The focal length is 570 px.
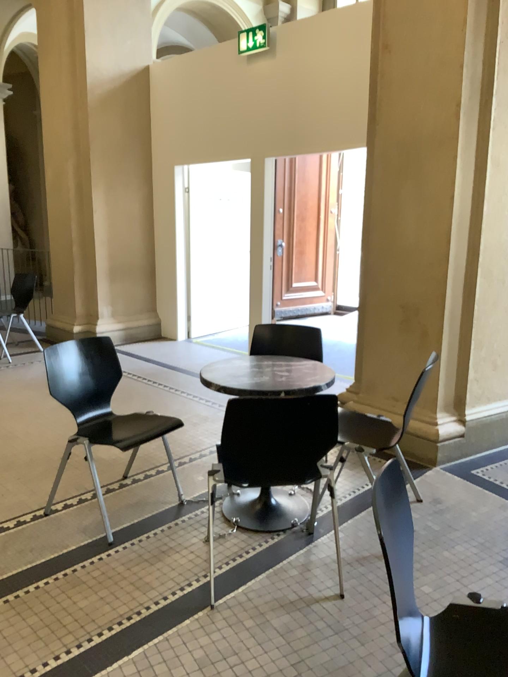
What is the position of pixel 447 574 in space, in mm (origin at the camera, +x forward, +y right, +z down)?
(2316, 785, 970)

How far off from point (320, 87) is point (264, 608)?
13.7ft

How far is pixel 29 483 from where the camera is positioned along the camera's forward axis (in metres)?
3.12

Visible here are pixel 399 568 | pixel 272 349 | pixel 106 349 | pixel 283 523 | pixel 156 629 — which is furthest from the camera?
pixel 272 349

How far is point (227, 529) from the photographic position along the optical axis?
265 centimetres

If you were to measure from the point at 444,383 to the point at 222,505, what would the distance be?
1.59 meters

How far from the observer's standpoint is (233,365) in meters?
2.86

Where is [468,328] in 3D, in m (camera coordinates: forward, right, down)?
(3.40, 1.28, -0.05)

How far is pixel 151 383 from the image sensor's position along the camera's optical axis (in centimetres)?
477

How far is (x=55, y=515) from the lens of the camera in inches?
107

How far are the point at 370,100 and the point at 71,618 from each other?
315cm

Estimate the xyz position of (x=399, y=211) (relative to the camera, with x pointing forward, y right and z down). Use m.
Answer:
(3.39, 0.86, -0.75)

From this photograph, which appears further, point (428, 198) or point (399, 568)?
point (428, 198)

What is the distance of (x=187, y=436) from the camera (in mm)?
3777

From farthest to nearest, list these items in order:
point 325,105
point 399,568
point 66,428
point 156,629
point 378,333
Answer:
point 325,105 → point 66,428 → point 378,333 → point 156,629 → point 399,568

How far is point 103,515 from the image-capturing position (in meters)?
2.56

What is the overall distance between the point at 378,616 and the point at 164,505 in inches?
48.3

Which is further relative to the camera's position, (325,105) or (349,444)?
(325,105)

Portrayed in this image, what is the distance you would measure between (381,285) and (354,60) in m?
2.13

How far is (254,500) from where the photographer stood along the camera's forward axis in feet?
9.06

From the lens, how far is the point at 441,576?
2299 millimetres

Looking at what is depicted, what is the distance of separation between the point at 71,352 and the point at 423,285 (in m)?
2.02

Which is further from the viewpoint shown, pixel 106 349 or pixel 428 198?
pixel 428 198
